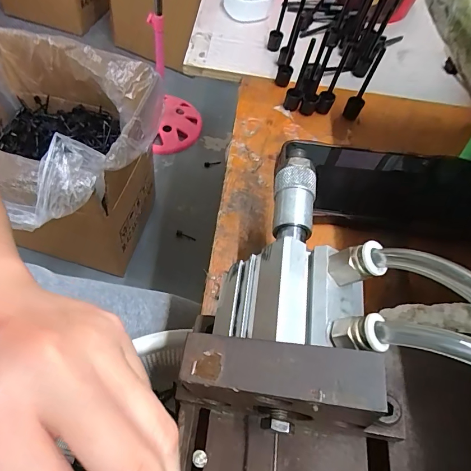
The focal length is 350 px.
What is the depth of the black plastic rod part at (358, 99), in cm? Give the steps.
Opposite edges: (383, 47), (347, 120)
Physical size ≈ 7.3 cm
Apparent size = sqrt((383 - 347)^2 + (120 - 47)^2) = 81 px
Distance = focal length * physical size / apparent size = 350 * 7.3 / 81 = 31.5 cm
